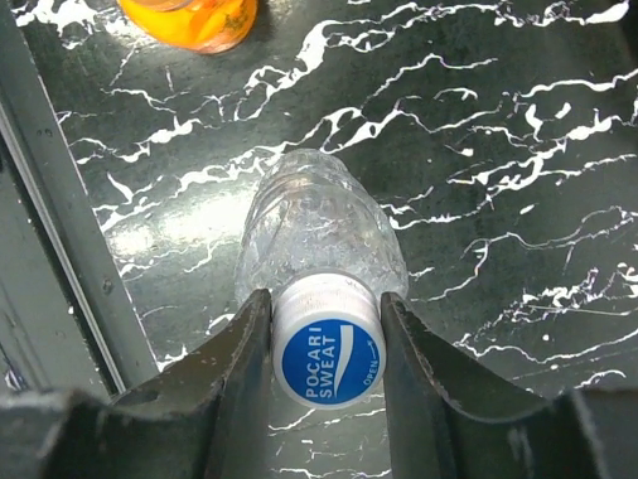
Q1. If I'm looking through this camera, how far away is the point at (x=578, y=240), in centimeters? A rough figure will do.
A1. 35 cm

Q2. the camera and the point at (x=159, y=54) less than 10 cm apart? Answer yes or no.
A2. no

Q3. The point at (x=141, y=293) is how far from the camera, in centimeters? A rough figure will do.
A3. 36 cm

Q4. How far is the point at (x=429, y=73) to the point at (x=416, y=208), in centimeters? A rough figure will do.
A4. 9 cm

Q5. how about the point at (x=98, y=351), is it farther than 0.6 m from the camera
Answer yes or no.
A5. no

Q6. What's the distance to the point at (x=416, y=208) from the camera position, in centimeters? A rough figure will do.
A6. 34 cm

